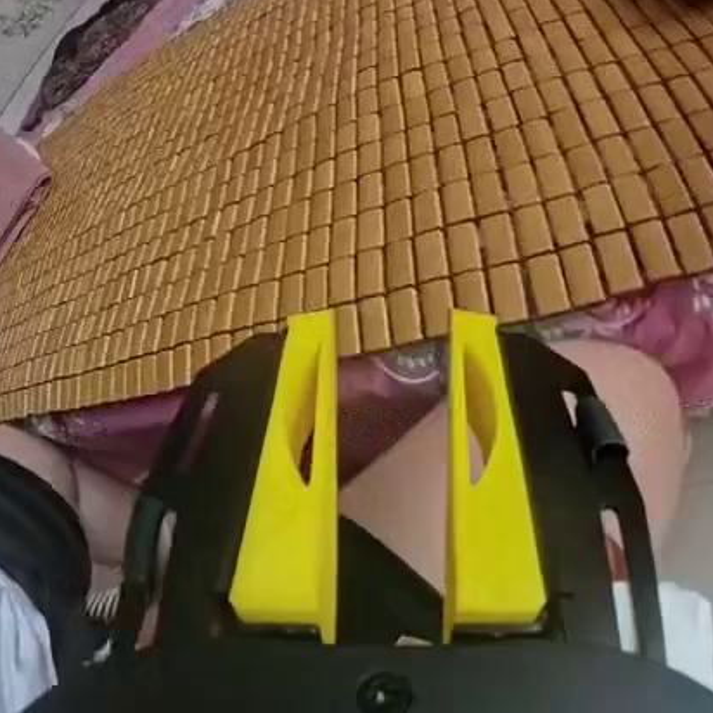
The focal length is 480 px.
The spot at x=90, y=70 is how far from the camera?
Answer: Close to 113.5 cm.
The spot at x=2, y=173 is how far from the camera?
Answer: Close to 84.9 cm.
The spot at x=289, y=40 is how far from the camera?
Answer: Close to 57.5 cm.
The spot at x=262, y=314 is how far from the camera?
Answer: Close to 39.7 cm.
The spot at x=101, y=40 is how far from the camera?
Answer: Close to 112.2 cm.
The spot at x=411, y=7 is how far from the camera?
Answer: Close to 46.7 cm.
